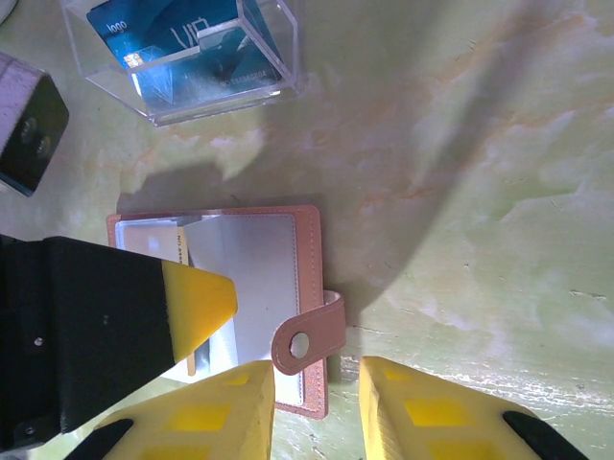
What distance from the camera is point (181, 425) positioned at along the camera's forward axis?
7.0 cm

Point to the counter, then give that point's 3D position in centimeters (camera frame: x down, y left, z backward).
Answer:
[460,192], at (-1.6, -6.1, -15.1)

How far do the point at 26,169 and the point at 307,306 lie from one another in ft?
0.420

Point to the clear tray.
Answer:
(285, 67)

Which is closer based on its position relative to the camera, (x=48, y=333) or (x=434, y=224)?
(x=48, y=333)

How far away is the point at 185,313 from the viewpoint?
0.421 feet

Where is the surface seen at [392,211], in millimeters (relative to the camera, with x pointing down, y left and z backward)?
(-9, -37, -165)

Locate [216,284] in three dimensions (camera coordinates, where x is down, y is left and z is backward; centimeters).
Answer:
(2.1, 3.6, -14.5)

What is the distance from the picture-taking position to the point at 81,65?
7.73 inches

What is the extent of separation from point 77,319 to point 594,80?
0.188 m

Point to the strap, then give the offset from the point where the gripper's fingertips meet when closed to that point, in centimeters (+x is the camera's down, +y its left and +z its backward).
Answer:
(307, 340), offset (0.6, 0.3, -5.2)

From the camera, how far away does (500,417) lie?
0.062 meters

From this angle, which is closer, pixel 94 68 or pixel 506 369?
pixel 506 369

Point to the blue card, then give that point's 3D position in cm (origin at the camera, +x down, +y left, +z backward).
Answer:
(182,43), at (-8.8, 6.0, -17.5)

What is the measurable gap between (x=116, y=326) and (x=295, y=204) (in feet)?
0.324

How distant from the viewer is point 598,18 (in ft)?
0.416

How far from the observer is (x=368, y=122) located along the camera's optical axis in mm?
167

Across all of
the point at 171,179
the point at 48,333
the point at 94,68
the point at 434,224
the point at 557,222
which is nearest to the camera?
the point at 48,333

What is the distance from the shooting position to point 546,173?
0.137 metres

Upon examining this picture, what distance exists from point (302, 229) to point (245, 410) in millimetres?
113

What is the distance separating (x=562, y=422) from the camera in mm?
141
